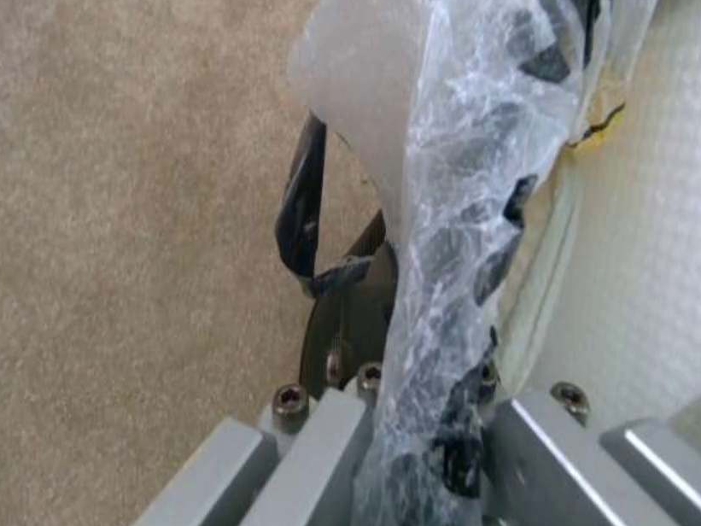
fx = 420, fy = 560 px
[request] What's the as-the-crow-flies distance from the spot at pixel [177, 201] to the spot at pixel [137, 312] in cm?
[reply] Approx. 8 cm
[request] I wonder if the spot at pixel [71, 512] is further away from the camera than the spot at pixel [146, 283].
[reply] No
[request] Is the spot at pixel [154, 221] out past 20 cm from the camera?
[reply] Yes
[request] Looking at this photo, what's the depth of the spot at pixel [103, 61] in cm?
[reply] Approx. 41 cm
